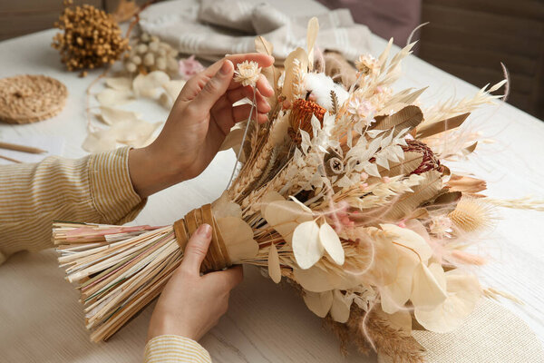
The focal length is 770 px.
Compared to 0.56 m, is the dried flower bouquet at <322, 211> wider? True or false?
false
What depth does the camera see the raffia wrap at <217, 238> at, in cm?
77.8 cm
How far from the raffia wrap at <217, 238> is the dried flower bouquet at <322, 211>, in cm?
12.4 cm
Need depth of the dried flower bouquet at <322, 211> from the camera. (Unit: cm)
71.5 cm
